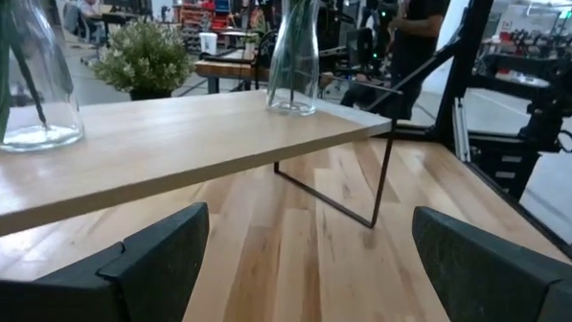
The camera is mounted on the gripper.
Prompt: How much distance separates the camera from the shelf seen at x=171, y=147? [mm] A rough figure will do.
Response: The depth at the shelf seen at x=171, y=147 is 239 mm.

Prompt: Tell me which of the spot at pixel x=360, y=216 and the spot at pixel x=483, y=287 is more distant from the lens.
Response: Between the spot at pixel x=360, y=216 and the spot at pixel x=483, y=287, the one lying at greater depth is the spot at pixel x=360, y=216.

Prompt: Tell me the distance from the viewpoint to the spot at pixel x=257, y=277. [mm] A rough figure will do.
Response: Along the camera's viewing axis, the spot at pixel x=257, y=277 is 319 mm out.

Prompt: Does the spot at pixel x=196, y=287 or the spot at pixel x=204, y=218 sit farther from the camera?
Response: Seen from the camera, of the spot at pixel x=196, y=287 and the spot at pixel x=204, y=218 the further one is the spot at pixel x=196, y=287.

